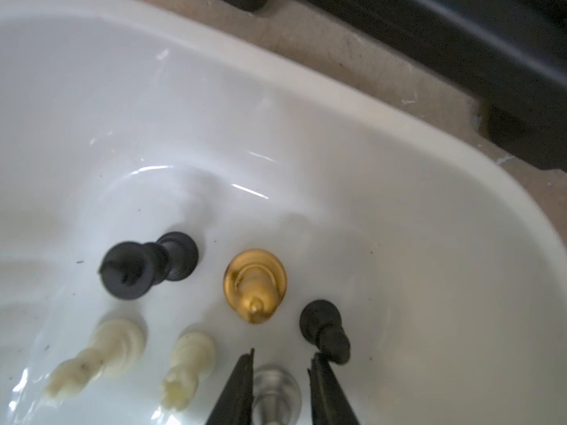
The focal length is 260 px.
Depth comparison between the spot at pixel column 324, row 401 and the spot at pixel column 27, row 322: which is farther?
spot at pixel column 27, row 322
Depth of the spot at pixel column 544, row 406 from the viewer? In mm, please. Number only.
60
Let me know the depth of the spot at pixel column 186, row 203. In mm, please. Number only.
110
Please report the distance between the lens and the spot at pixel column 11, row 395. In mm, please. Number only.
97
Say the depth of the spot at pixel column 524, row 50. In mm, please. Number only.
83
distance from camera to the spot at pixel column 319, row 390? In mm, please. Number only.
76
